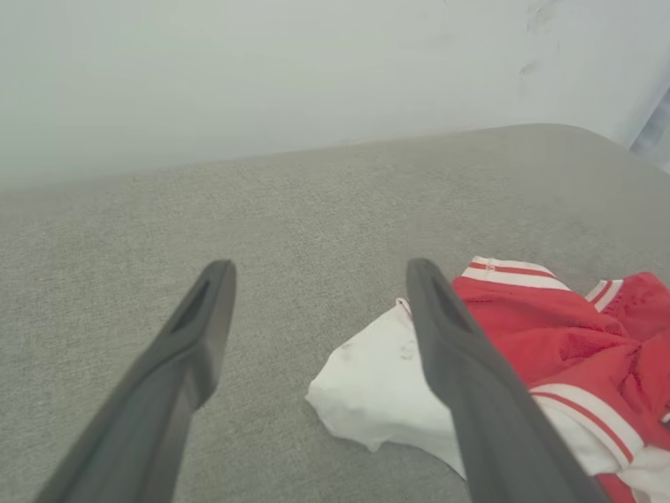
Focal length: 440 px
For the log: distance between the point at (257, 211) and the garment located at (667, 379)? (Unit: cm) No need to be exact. They're about 29 centimetres apart.
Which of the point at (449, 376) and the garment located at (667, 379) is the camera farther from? The garment located at (667, 379), by depth.
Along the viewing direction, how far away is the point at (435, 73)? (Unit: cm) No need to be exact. About 66 centimetres from the camera.
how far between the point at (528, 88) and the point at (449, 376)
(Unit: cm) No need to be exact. That's roughly 83 centimetres.
